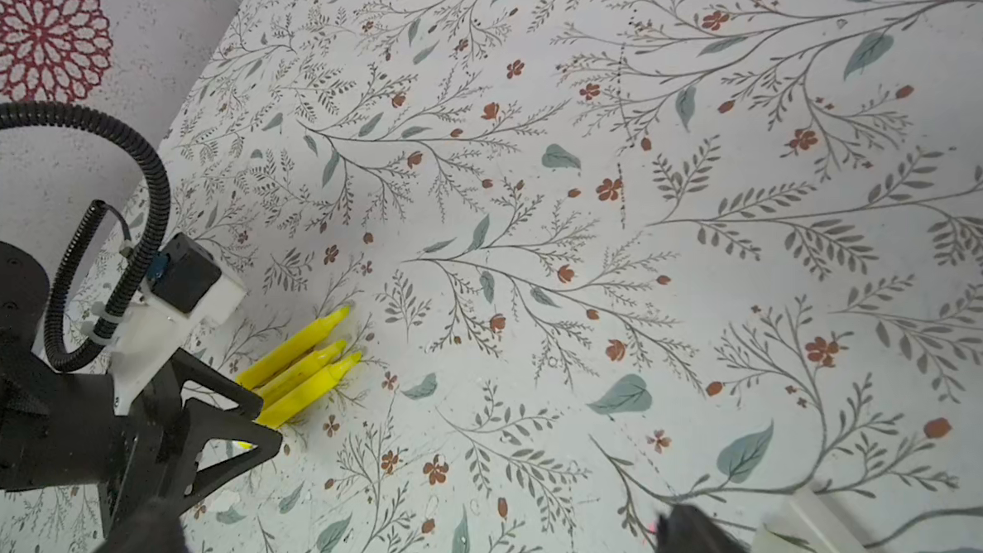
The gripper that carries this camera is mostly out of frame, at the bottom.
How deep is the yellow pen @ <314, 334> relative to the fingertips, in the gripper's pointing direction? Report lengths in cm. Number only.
29.3
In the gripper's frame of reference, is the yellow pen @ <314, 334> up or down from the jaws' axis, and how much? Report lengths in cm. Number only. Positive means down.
18.1
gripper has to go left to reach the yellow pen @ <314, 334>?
Yes
